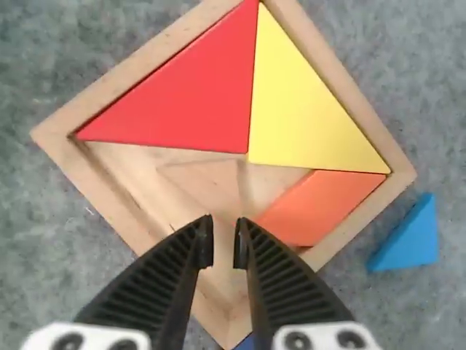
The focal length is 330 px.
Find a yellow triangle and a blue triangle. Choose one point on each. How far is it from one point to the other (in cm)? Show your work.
Yellow triangle: at (298, 116), depth ≈ 14.4 cm
Blue triangle: at (408, 238), depth ≈ 16.0 cm
Offset in the image plane ≈ 7.9 cm
Depth offset = 16.0 - 14.4 = 1.6 cm
Distance = √(offset in the image plane² + depth offset²) = √(7.9² + 1.6²) = 8.1 cm
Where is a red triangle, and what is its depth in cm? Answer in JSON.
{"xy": [182, 95], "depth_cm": 13.6}
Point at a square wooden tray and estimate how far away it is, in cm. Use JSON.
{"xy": [65, 138], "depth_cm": 13.1}
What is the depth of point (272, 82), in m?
0.142
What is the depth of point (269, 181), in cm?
15.1
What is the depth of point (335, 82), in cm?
14.9
